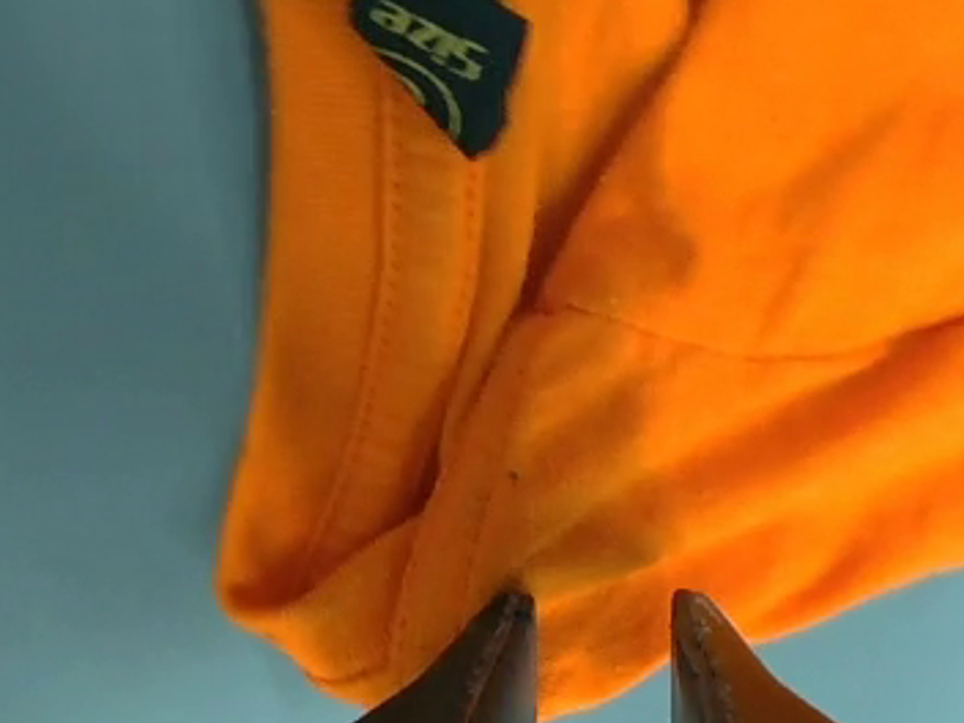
In order to align with the label at (439, 47), should the arm translate left or right? Answer: Left!
How far is it, along the gripper's heading, from the fingertips to the label at (439, 47), in millimetres? Answer: Roughly 9 mm.
